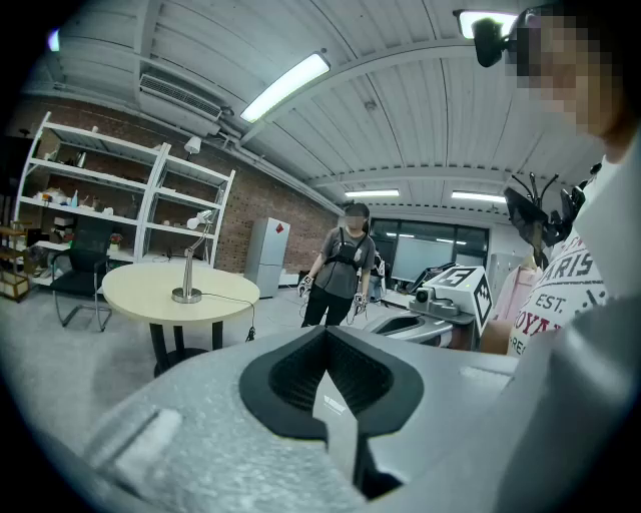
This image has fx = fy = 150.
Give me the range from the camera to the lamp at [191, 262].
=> 557mm.
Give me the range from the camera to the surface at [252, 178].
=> 2516mm.
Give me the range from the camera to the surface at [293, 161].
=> 2678mm.
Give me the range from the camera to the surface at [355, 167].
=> 2499mm.
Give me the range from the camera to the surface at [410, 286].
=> 3553mm.
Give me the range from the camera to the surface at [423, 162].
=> 1809mm.
